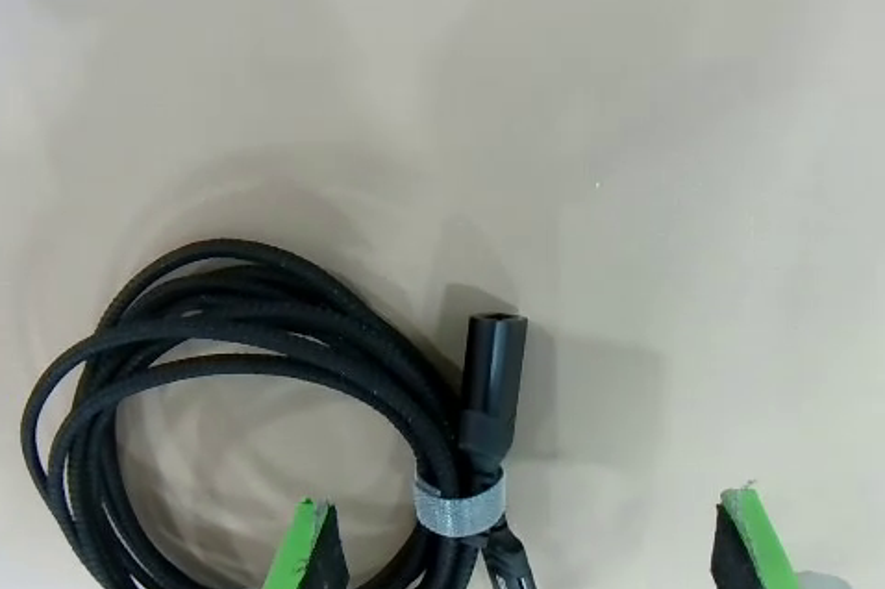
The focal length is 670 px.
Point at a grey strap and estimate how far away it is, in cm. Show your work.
Location: (450, 517)
Opposite edges: (416, 508), (504, 504)
Apparent size = sqrt((504 - 416)^2 + (508 - 504)^2) = 88 px
Physical size: about 2.1 cm
Distance from the camera = focal length * physical size / apparent size = 670 * 2.1 / 88 = 16.0 cm
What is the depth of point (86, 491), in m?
0.142
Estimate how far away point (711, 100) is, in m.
0.146
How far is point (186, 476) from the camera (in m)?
0.169
